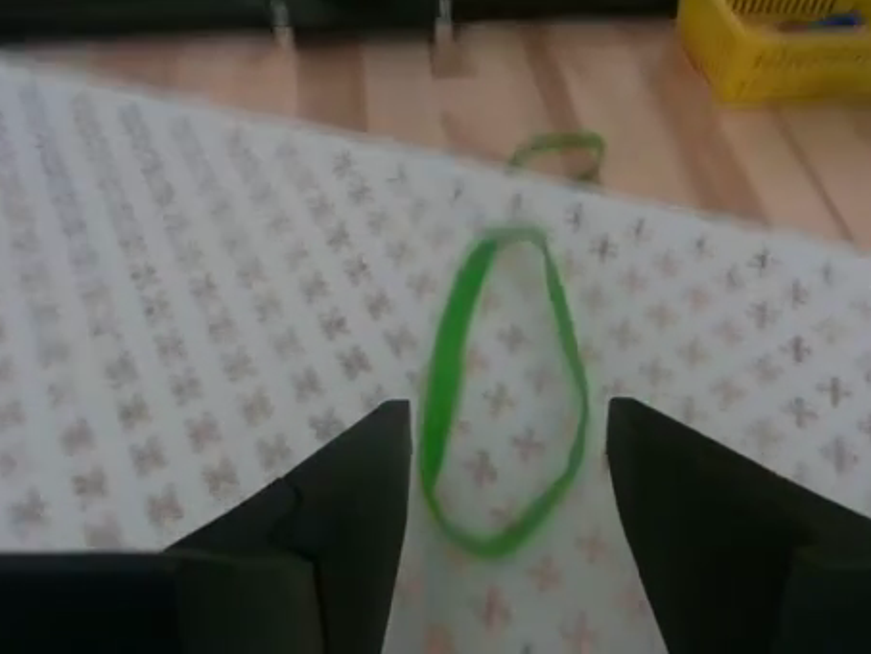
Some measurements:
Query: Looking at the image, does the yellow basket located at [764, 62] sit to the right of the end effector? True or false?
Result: true
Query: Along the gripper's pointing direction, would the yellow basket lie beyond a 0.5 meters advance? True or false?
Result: false
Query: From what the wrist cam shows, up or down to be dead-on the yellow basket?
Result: up
